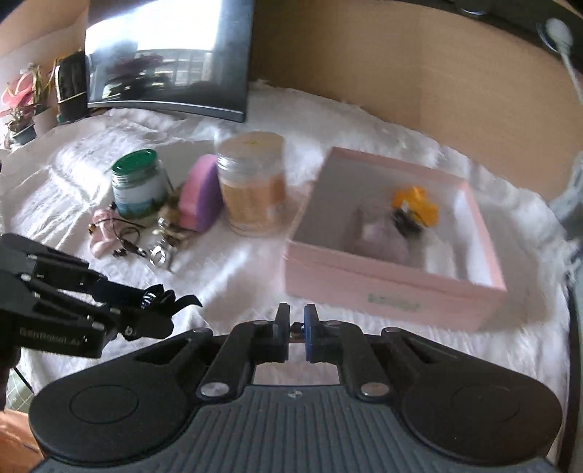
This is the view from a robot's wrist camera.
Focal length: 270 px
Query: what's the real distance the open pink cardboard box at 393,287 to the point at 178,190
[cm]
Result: 26.0cm.
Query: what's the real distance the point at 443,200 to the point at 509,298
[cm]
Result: 16.2cm.
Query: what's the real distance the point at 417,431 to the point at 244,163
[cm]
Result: 24.7cm.
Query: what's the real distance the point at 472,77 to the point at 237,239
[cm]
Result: 38.6cm.
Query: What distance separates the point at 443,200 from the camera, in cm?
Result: 33.2cm.
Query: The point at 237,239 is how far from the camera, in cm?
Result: 29.3cm.
